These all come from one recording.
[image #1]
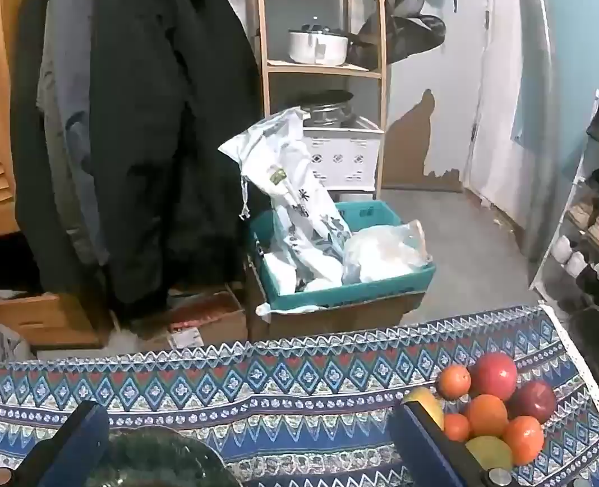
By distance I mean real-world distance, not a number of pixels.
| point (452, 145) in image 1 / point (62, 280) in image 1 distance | 6.3 ft |
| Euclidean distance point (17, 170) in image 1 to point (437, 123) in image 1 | 6.0 ft |
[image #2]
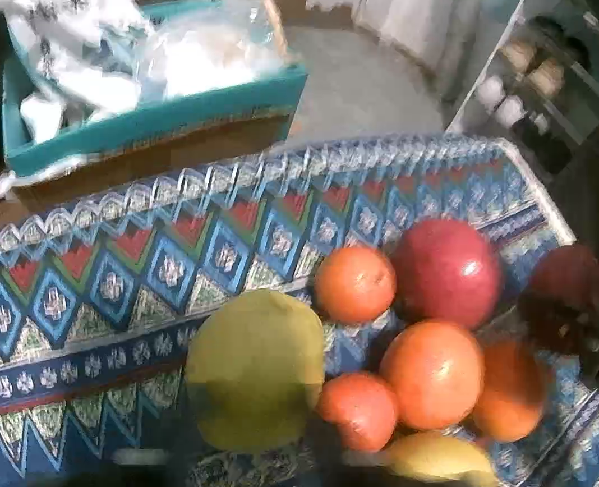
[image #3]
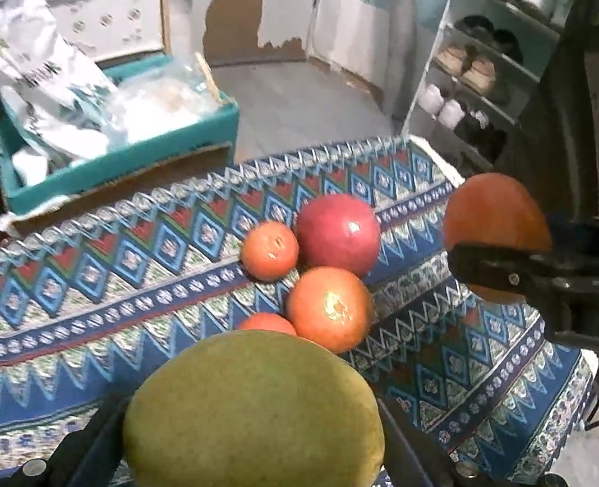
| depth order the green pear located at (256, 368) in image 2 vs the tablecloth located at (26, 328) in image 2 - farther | the tablecloth |
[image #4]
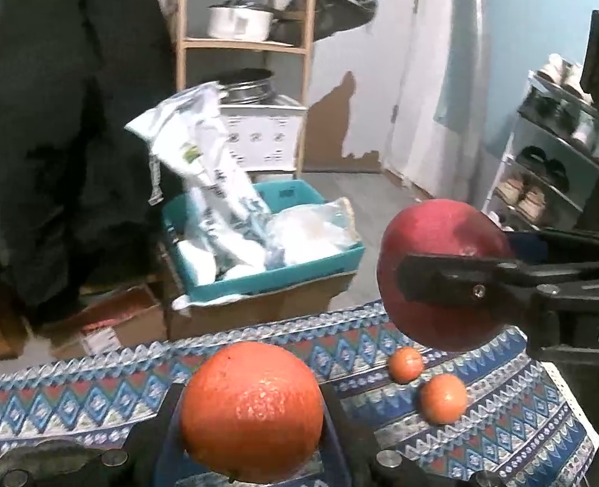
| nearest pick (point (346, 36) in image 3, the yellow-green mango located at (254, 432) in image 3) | the yellow-green mango located at (254, 432) in image 3 |
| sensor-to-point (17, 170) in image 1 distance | 1.6 ft |
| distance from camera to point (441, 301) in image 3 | 1.0 ft |
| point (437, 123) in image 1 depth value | 5.5 ft |
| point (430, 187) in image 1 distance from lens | 6.2 ft |
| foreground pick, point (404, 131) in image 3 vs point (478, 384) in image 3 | point (478, 384) in image 3 |
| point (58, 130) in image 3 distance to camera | 1.3 ft |
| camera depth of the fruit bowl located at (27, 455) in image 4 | 0.7 ft |
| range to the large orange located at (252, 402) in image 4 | 0.3 ft |
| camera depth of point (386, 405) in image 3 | 0.3 ft |
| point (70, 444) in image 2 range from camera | 0.4 ft |
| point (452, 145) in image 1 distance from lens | 5.8 ft |
